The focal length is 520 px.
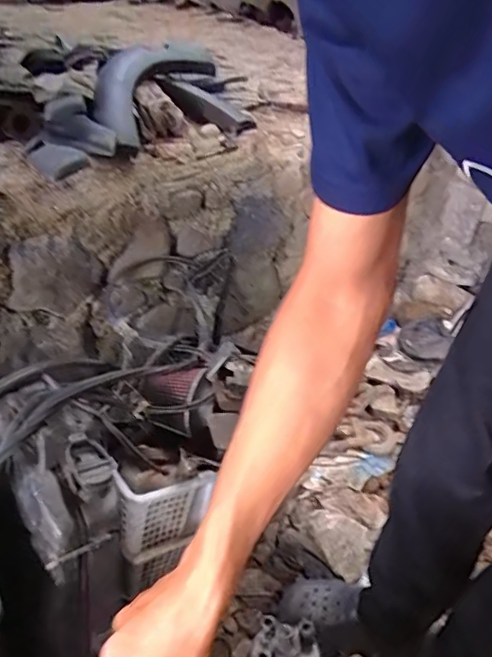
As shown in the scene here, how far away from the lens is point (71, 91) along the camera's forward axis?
1201 mm

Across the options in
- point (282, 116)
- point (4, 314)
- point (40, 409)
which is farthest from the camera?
point (282, 116)

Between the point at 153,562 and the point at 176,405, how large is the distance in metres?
0.292

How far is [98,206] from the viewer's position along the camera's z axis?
3.687ft

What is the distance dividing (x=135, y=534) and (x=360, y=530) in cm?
56.0

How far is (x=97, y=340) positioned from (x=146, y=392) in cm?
23.9

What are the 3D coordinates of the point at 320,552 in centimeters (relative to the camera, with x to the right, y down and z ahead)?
(16.6, 50.0, 115.2)

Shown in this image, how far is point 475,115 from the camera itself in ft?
0.796

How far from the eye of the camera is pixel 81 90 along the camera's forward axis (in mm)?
1214

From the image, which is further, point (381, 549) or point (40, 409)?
point (381, 549)

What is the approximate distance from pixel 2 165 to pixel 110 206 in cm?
25.4

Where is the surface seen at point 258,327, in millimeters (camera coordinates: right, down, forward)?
(38, -3, 1549)

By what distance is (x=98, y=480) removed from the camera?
79.1cm

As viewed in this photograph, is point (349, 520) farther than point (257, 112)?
No

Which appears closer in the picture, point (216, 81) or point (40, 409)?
point (40, 409)

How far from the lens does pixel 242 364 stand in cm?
105.8

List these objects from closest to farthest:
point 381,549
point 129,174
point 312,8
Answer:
point 312,8 < point 381,549 < point 129,174

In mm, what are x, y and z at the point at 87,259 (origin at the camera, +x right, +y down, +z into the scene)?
(-351, -152, 1143)

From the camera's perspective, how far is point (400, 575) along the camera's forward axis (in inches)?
34.58

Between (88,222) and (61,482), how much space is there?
21.61 inches

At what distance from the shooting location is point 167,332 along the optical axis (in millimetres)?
1343

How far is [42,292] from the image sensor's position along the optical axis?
1083 mm

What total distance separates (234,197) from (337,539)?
2.794 feet
